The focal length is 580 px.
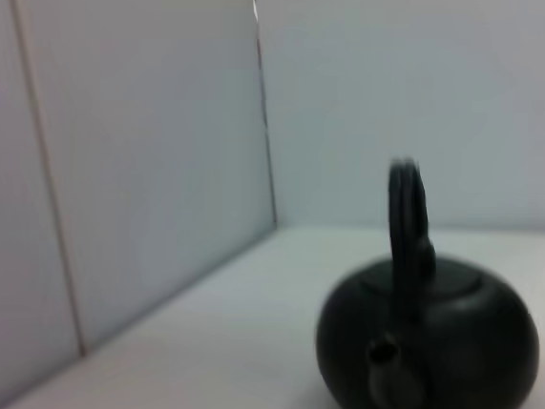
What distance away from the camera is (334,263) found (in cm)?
67.0

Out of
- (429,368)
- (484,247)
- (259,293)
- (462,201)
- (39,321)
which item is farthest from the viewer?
(462,201)

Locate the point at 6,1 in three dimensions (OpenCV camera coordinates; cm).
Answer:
(-19.3, -14.8, 42.9)

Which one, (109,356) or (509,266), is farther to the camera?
(509,266)

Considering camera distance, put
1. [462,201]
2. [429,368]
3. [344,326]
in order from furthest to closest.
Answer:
[462,201], [344,326], [429,368]

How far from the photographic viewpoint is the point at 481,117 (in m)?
0.707

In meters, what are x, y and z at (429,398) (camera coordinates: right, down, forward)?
(0.082, 0.102, 0.307)

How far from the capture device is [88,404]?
0.425 meters

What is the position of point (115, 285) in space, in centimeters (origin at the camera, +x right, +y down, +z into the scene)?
(-14.5, 7.5, 53.8)

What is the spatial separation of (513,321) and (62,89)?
37.6cm

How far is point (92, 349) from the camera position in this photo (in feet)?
1.685

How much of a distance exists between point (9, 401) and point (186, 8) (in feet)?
1.384

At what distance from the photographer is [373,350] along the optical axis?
10.64 inches

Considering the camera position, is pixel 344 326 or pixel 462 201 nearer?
pixel 344 326

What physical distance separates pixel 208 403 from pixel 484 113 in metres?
0.490

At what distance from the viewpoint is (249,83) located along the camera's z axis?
2.514 ft

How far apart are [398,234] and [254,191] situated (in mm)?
479

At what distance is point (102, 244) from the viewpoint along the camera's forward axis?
0.523 m

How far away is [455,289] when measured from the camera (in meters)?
0.332

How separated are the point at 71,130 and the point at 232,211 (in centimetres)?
27.9

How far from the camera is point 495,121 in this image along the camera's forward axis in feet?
2.303

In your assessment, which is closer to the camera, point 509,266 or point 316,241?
point 509,266

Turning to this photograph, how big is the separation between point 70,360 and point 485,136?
0.527 m
